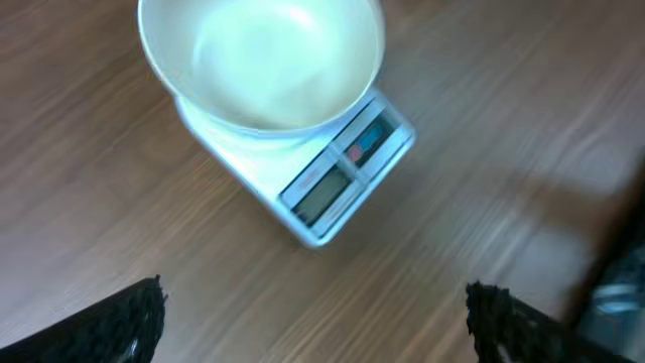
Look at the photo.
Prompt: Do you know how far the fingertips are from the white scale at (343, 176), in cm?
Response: 21.4 centimetres

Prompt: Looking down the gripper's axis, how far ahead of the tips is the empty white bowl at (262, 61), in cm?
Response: 23.1 centimetres

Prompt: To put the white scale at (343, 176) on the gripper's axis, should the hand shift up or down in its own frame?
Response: Down

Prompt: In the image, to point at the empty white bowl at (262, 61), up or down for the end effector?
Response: Up

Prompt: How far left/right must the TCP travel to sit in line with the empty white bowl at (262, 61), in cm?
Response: Left by 5.3 centimetres

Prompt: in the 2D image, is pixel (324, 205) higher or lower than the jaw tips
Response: Higher

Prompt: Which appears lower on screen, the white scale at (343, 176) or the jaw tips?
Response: The jaw tips

